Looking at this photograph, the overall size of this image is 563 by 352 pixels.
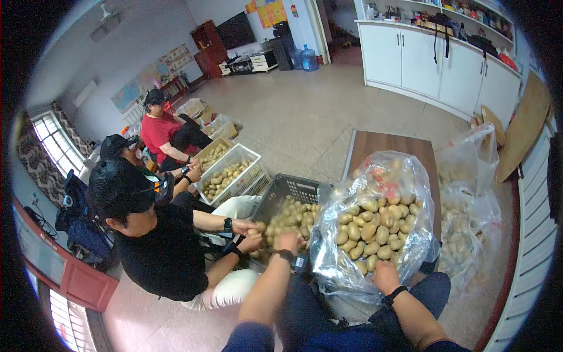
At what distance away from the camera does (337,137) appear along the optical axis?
4.751 ft

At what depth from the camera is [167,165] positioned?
135.5 centimetres

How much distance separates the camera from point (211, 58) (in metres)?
3.85

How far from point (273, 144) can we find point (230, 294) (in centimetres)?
128.7

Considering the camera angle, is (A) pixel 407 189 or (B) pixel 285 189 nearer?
(A) pixel 407 189

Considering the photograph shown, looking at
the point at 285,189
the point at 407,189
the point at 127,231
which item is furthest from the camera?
the point at 285,189

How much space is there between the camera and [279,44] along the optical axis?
283.3cm

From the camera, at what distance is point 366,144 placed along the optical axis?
3.217ft

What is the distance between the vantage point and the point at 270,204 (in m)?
1.03

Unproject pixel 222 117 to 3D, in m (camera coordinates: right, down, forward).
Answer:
(-0.743, -0.694, 1.876)

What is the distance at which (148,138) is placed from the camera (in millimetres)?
1158

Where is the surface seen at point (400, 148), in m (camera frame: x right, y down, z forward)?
(0.674, -0.184, 0.915)

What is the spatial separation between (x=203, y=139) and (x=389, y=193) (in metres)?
1.62

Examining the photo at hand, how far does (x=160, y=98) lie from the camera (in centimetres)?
335.2

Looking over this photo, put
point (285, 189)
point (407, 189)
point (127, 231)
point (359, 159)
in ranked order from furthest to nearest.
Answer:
point (285, 189)
point (359, 159)
point (407, 189)
point (127, 231)

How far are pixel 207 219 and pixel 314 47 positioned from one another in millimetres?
3212

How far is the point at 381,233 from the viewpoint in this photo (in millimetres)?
589

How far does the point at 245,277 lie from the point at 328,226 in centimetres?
36.2

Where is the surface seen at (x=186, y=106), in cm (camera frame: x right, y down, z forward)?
(-140.8, -101.4, 208.4)

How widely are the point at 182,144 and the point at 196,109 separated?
2.827 ft

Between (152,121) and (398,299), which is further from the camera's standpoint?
(152,121)

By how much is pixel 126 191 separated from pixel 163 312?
1.24 metres
